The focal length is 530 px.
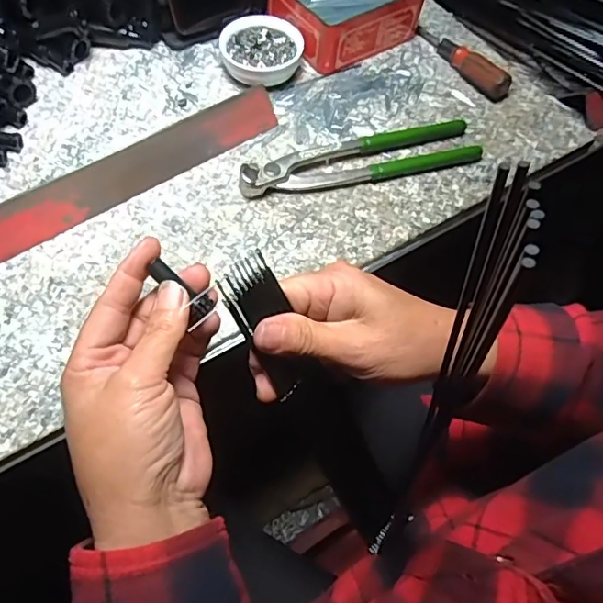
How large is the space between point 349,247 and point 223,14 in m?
0.27

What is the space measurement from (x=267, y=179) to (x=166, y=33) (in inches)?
7.90

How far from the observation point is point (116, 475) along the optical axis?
0.22 m

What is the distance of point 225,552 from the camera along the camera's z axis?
260 millimetres

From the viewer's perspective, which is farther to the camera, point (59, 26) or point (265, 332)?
point (59, 26)

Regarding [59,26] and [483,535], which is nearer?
[483,535]

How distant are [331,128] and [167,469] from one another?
32.9 cm

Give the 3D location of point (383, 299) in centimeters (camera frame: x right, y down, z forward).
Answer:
(4.3, -0.1, 28.3)

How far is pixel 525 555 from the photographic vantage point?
0.846 feet

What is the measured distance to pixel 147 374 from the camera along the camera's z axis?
23.4 cm

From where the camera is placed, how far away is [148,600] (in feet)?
0.70

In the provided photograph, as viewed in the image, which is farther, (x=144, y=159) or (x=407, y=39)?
(x=407, y=39)

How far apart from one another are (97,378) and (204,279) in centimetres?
7.3

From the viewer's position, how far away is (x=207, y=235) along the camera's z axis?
39.3 cm

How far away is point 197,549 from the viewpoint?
0.23m

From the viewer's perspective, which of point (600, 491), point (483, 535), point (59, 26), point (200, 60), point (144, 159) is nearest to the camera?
point (600, 491)

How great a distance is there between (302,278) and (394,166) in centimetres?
18.6

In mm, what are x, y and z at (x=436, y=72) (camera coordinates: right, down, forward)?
(126, -216, 505)

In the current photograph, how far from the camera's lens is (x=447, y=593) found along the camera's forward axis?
251 mm

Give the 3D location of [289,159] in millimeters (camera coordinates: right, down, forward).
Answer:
(-10, -113, 418)

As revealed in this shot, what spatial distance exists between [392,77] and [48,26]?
307 mm

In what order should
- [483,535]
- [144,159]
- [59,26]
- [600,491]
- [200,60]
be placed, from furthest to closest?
[200,60]
[59,26]
[144,159]
[483,535]
[600,491]

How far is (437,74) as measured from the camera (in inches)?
19.83
